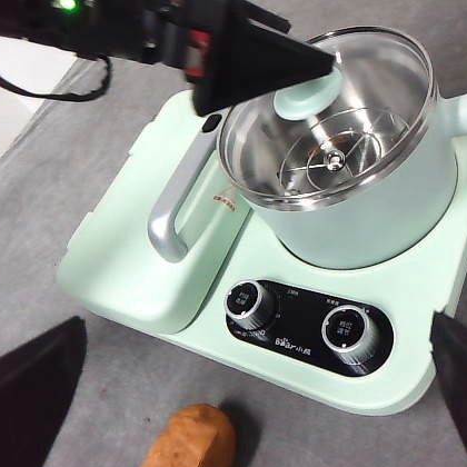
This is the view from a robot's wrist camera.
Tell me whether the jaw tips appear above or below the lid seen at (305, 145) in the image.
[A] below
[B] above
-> A
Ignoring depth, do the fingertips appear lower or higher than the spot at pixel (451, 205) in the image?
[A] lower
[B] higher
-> A
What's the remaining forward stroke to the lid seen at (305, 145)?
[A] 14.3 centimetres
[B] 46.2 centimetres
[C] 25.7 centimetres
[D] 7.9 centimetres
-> C
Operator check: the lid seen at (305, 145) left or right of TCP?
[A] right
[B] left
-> A
